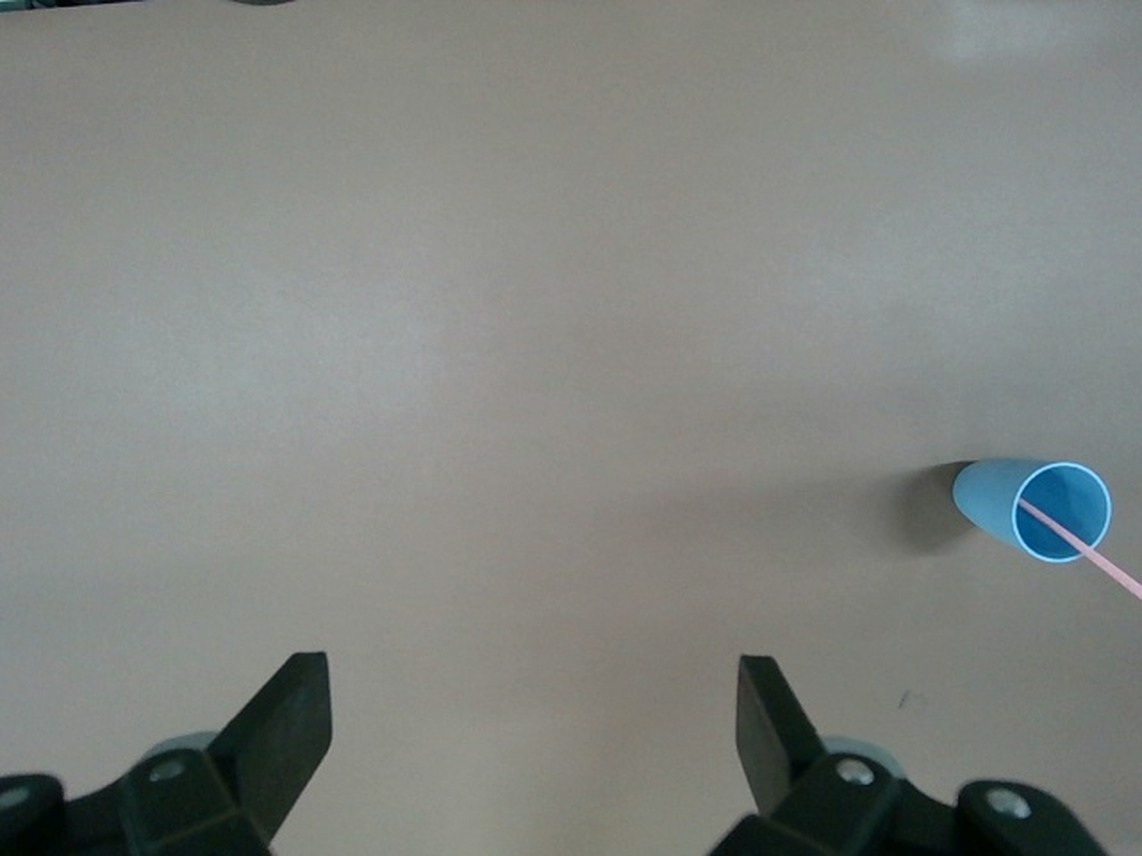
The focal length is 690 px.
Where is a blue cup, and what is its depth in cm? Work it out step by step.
Position in the image: (987, 496)
Opposite edges: (1028, 553), (1035, 461)
Size in the image = √((1035 − 1028)² + (553 − 461)²) = 92 px
Physical size ≈ 7.7 cm
Depth = focal length × physical size / size in the image = 690 × 7.7 / 92 = 57.8 cm
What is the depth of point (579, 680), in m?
0.639
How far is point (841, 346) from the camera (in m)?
0.618
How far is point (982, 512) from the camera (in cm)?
57.9
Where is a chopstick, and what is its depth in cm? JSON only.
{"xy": [1100, 559], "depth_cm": 48.7}
